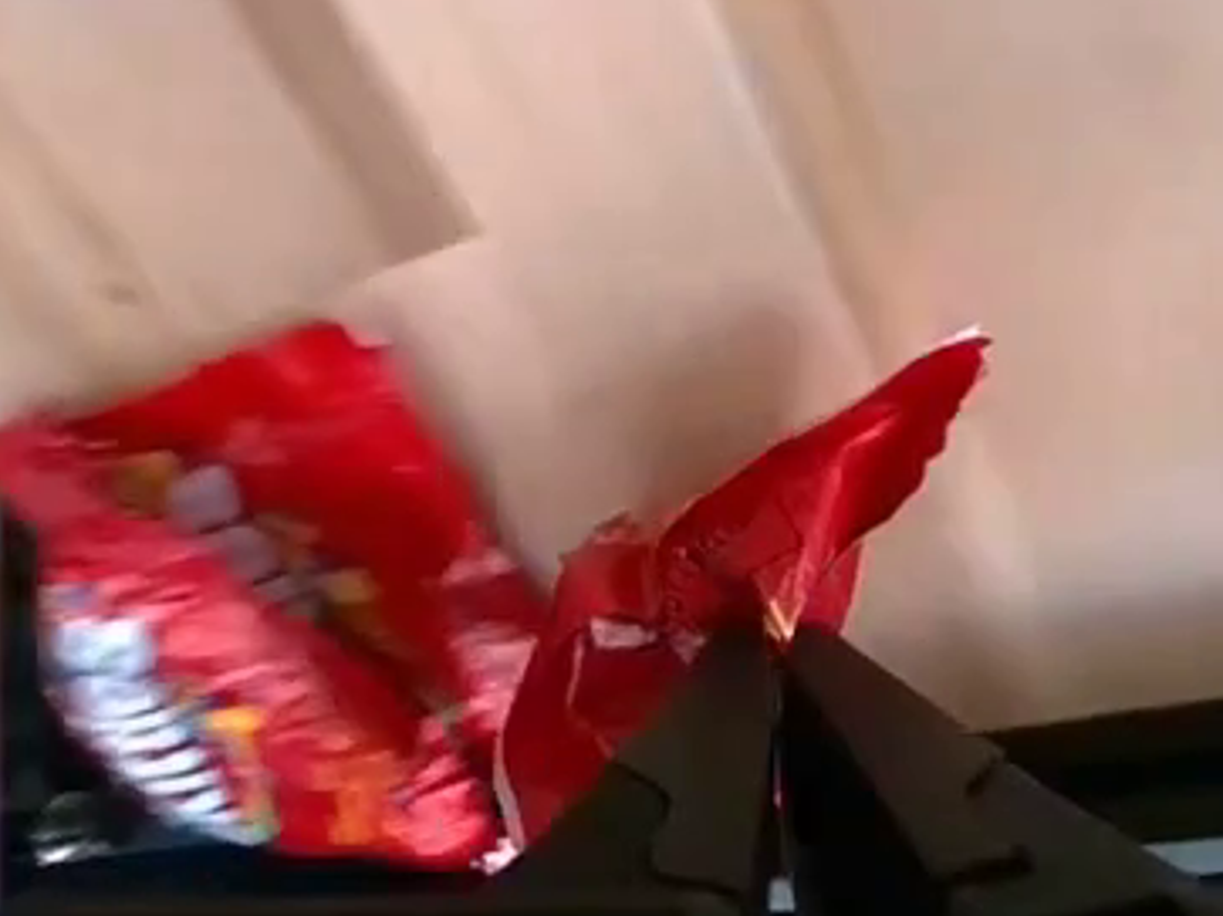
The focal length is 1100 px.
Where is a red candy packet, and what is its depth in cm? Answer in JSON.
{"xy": [288, 593], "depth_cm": 14.1}
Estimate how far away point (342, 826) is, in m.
0.159
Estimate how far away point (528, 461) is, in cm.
13.6
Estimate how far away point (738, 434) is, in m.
0.126
